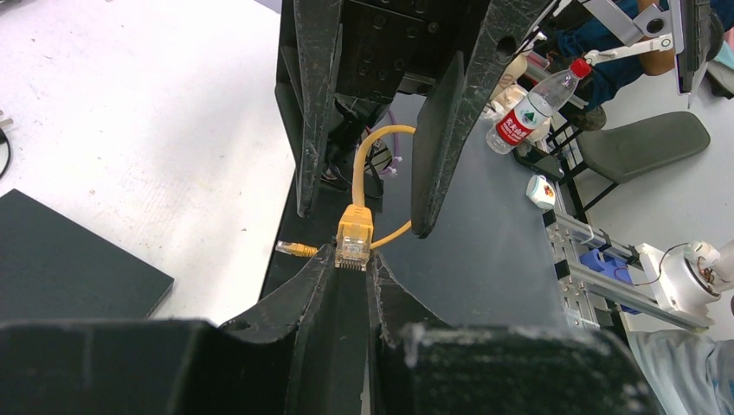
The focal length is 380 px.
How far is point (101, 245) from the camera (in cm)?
33.9
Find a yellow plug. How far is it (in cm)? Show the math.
Position in the image: (355, 222)
Edges: (337, 234), (371, 239)
Span in pixels = √((371 - 337)² + (239 - 234)²) = 34 px
True span ≈ 1.3 cm
Depth = focal length · true span / span in pixels = 380 · 1.3 / 34 = 14.5 cm
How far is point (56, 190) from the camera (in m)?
0.37
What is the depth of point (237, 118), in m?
0.52
